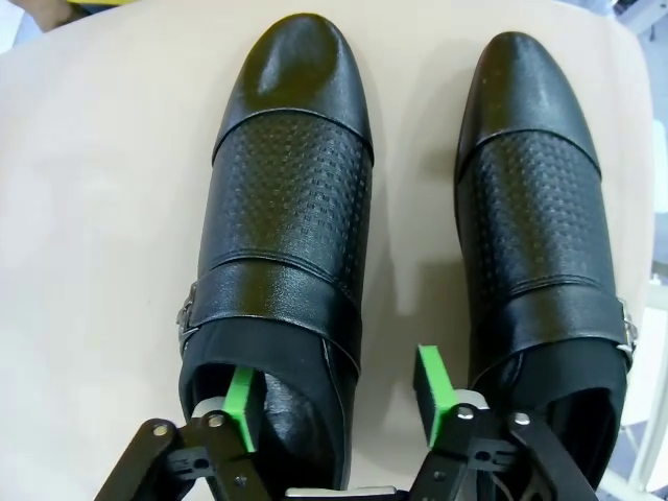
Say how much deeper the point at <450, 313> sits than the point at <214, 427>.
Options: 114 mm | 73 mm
114 mm
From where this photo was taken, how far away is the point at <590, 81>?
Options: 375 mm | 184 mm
184 mm
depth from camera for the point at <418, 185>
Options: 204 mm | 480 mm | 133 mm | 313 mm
204 mm
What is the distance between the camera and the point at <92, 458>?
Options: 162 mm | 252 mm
252 mm
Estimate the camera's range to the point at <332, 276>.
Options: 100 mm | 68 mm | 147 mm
147 mm
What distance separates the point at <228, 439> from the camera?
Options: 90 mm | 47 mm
90 mm
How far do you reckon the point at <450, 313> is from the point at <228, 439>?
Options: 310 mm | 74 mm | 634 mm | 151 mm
151 mm
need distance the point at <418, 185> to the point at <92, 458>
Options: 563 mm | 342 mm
342 mm
